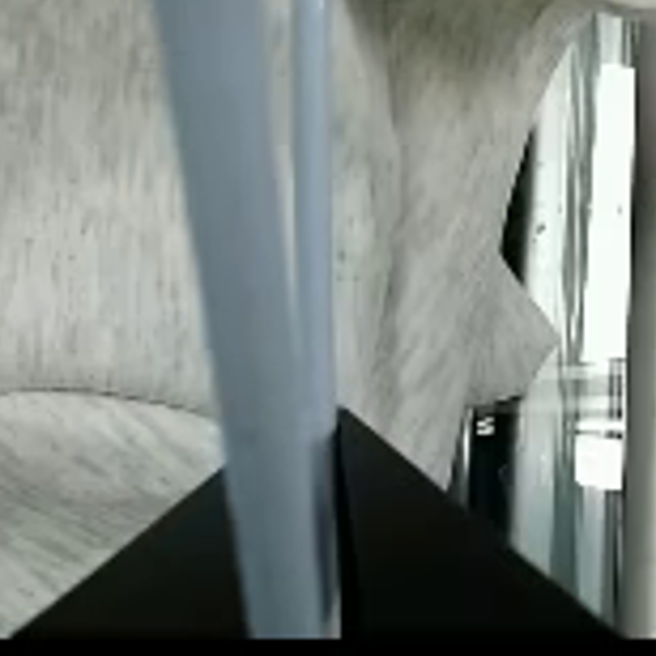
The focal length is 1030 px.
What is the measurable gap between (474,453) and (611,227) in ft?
0.29

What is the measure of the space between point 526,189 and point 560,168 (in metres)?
0.01

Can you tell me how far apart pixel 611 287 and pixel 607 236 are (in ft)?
0.06

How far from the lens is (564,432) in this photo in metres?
0.32

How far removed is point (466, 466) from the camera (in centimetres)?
31.0

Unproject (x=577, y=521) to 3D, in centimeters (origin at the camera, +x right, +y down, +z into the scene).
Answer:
(7.6, 5.9, 31.9)

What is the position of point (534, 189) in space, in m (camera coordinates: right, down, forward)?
(0.066, -0.045, 0.330)

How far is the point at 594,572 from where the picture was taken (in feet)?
1.04

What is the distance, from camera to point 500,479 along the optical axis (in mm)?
314

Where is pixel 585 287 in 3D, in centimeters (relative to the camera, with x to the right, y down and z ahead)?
(8.2, -1.3, 33.0)

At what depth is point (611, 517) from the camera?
12.66 inches

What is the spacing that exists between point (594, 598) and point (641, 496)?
35 millimetres

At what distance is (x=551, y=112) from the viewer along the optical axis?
335 mm

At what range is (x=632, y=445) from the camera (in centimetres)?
32.7

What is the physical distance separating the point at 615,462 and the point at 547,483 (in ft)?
0.08

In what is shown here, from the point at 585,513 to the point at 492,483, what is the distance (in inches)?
1.26

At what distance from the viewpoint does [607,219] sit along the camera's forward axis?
335 millimetres

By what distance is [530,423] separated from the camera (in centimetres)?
31.9
